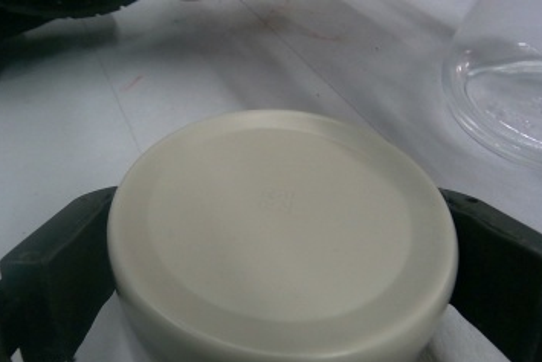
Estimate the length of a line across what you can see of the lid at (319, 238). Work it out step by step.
Actual span ≈ 7.1 cm
Edges: (109, 238), (455, 238)
Span in the image = 455 − 109 = 346 px
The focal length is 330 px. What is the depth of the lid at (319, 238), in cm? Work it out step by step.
Depth = focal length × actual span ÷ span in the image = 330 × 7.1 ÷ 346 = 6.8 cm
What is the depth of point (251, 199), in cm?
7.6
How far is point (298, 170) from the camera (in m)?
0.08
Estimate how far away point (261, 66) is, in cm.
16.7
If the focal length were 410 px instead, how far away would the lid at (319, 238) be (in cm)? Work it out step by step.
Depth = focal length × actual span ÷ span in the image = 410 × 7.1 ÷ 346 = 8.4 cm
